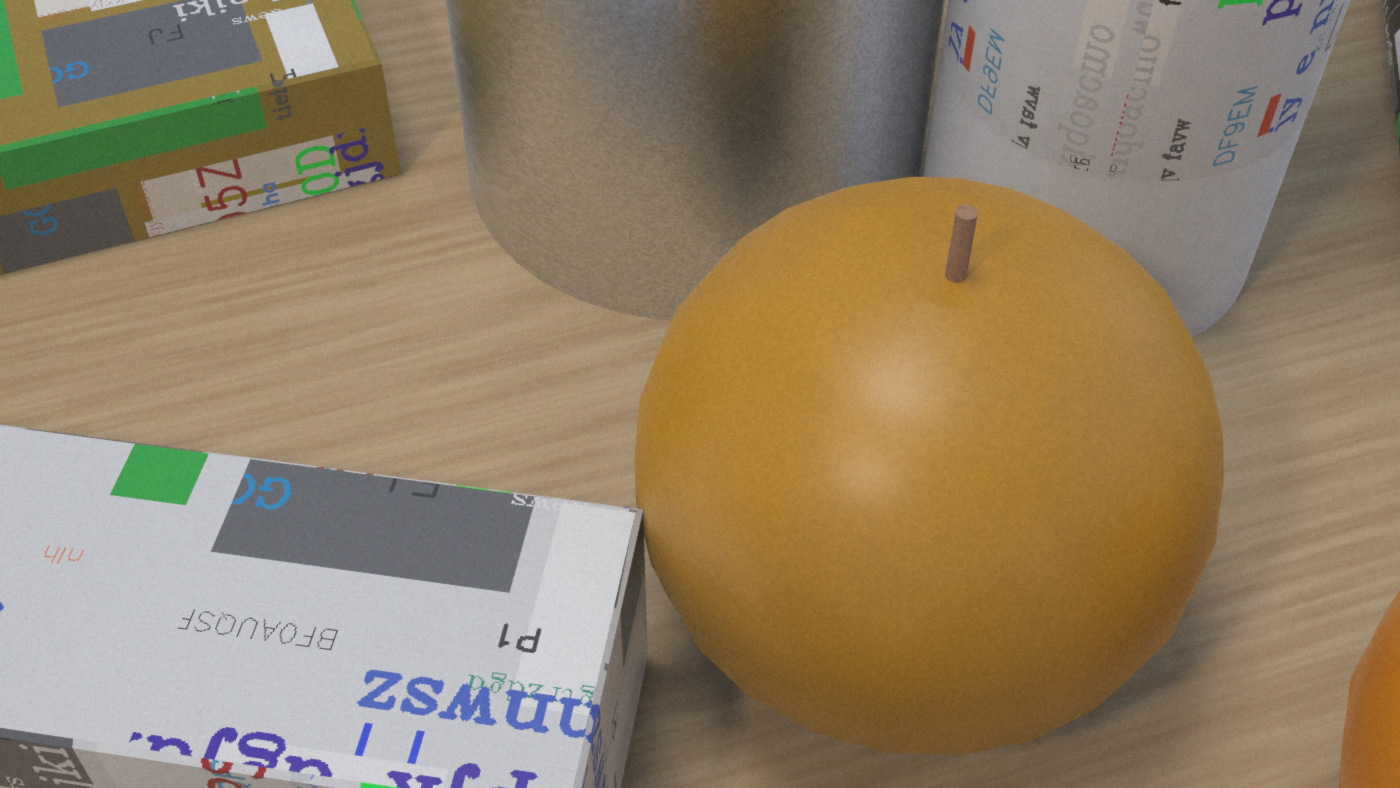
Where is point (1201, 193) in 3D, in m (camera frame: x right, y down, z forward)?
(0.078, -0.031, 0.253)

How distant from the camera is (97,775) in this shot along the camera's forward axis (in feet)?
0.636

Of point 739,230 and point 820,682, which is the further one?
point 739,230

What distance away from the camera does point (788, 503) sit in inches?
7.33

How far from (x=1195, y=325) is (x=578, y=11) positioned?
11.9 centimetres

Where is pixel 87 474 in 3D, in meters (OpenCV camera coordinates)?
(-0.080, 0.011, 0.214)

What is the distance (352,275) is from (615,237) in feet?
0.170

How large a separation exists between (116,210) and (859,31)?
13.6 centimetres

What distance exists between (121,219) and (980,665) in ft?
0.593

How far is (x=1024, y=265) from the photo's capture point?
19.4 centimetres

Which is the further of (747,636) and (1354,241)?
(1354,241)

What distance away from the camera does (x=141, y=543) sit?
0.679 ft

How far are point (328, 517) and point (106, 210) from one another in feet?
0.354

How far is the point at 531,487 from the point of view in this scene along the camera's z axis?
260mm

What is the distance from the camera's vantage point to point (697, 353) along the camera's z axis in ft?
0.657

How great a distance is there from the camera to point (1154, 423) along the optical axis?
190 millimetres

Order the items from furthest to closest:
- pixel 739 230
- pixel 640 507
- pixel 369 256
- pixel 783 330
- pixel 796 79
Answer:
pixel 369 256, pixel 739 230, pixel 796 79, pixel 640 507, pixel 783 330

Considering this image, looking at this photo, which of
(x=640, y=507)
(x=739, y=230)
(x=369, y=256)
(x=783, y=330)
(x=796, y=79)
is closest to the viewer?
(x=783, y=330)

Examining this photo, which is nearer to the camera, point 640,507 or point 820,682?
point 820,682

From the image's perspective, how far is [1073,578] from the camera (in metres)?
0.185

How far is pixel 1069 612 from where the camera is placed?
7.32 inches

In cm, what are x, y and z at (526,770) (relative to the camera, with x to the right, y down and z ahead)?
(-2.0, 4.3, 18.7)

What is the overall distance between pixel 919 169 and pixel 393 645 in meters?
0.149
